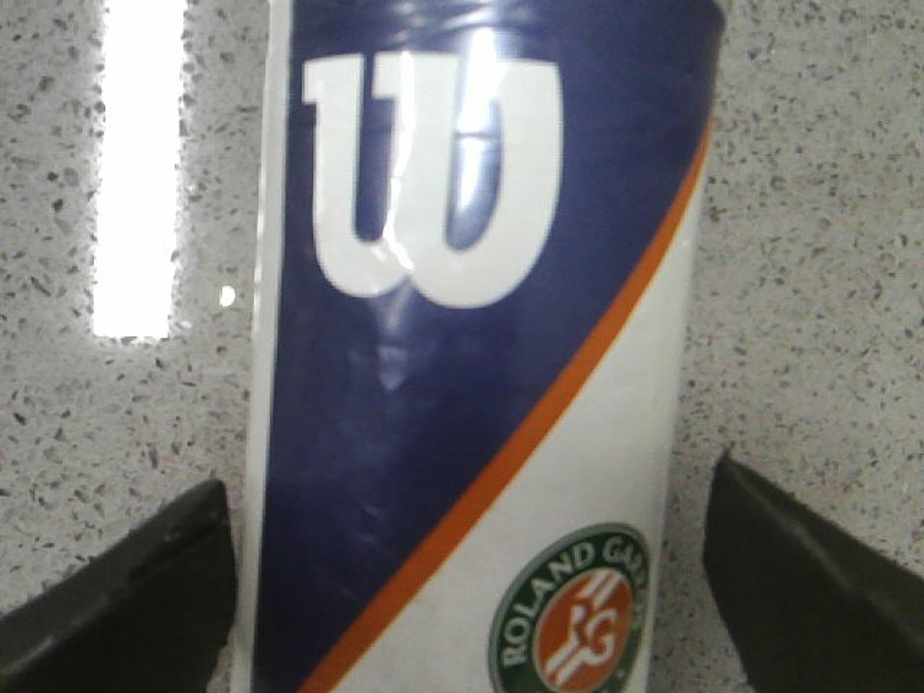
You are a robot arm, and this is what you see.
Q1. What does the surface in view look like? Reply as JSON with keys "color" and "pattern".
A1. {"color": "grey", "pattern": "speckled"}

Q2. Find the gripper displacement, left-right and up-down in the camera view, that aligns it with the can at (462, 289). Give it in cm.
A2. 0.2 cm to the left; 4.7 cm up.

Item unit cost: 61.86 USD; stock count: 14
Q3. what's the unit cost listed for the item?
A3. 61.86 USD

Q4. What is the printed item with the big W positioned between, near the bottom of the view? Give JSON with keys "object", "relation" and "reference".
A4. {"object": "printed item with the big W", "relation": "between", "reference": "two dark blurry gripper fingers"}

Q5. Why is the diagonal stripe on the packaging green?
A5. It isn't green; the diagonal stripe is orange.

